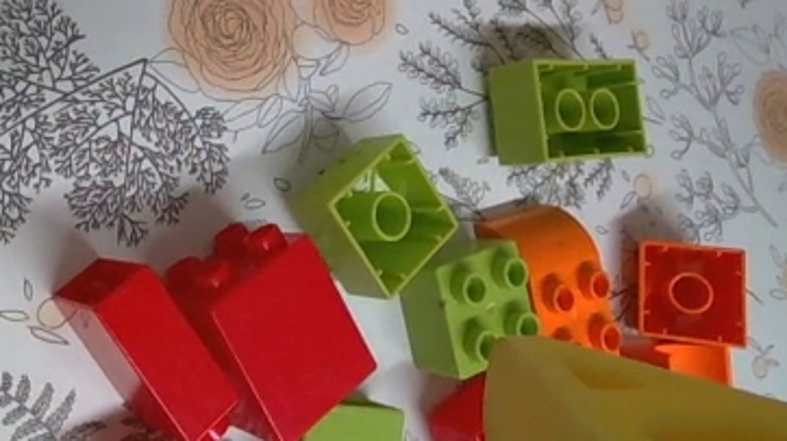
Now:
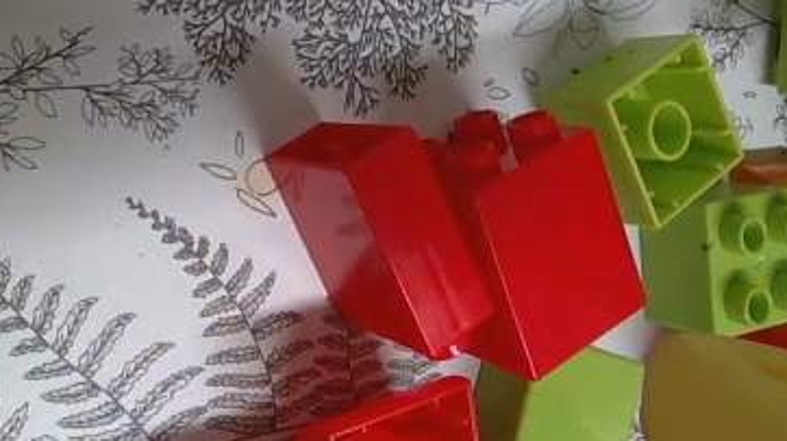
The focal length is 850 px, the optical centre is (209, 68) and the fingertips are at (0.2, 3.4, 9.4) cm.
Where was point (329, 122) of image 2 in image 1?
[103, 258]
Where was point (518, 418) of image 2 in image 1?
out of view
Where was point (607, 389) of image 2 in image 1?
[374, 438]
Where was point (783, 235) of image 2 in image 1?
[503, 283]
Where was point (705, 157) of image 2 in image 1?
[428, 230]
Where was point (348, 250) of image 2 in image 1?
[126, 365]
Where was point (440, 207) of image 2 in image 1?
[181, 323]
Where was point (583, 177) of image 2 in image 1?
[305, 274]
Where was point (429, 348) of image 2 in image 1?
[186, 439]
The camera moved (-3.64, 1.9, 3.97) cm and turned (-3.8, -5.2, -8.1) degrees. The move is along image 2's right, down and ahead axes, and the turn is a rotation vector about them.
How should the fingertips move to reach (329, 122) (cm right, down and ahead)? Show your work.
Same point in image 1: (103, 258)
Lens distortion: small
With the camera's turn undone = (103, 258) rotated by (3.8, 5.2, 8.1) degrees = (160, 187)
Shift in x = 160 - 329 = -169 px
Pixels from centre = 160 - 209 = -49 px
Depth = (focal length * move right - pixels from centre * move ahead) / shift = (850 * (-3.64) - (-49) * 3.97) / (-169) = (-3094 - (-194.53)) / (-169) = -2899.47 / (-169) = 17.2 cm
Right of the camera = (x - centre x) * depth / focal length = (329 - 209) * 17.2 / 850 = 2.4 cm
Down from the camera = (y - centre y) * depth / focal length = (122 - 68) * 17.2 / 850 = 1.1 cm
Offset = (right, down, depth) - fingertips = (2.4, 1.1, 17.2) - (0.2, 3.4, 9.4) = (2.2, -2.3, 7.8) cm
Between the fingers? no
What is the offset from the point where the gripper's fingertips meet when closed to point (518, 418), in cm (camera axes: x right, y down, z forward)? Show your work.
Same point in image 1: out of view, so can't triangulate
Depth by eye ~ 17.5 cm
Right of the camera = (x - centre x) * depth / focal length = (518 - 209) * 17.5 / 850 = 6.4 cm
Down from the camera = (y - centre y) * depth / focal length = (418 - 68) * 17.5 / 850 = 7.2 cm
Offset = (right, down, depth) - fingertips = (6.4, 7.2, 17.5) - (0.2, 3.4, 9.4) = (6.2, 3.8, 8.1) cm
Between the fingers? no
